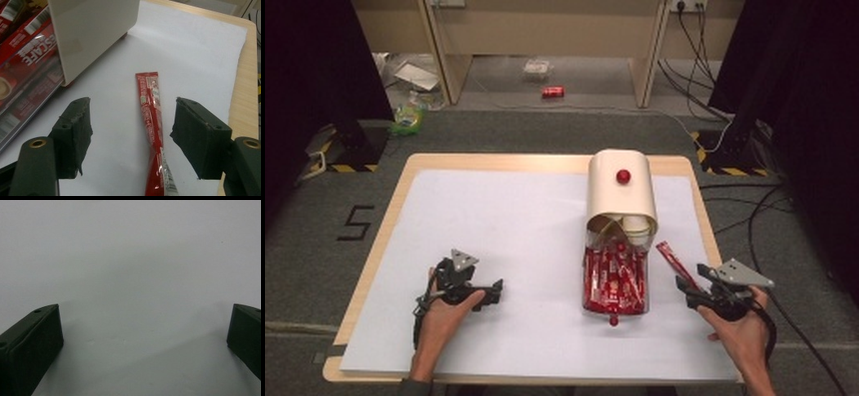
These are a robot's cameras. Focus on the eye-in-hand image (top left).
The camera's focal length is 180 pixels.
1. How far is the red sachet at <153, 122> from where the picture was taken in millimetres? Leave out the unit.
156
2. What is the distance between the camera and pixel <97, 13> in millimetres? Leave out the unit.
166
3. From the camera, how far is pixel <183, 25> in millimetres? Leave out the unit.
315
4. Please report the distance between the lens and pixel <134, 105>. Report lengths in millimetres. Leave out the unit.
188
